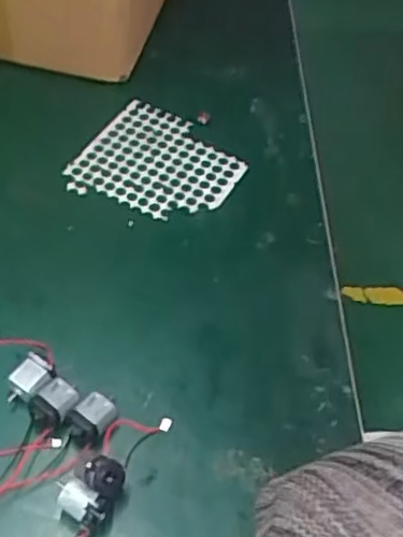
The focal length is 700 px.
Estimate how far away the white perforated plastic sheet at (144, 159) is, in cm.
48.2
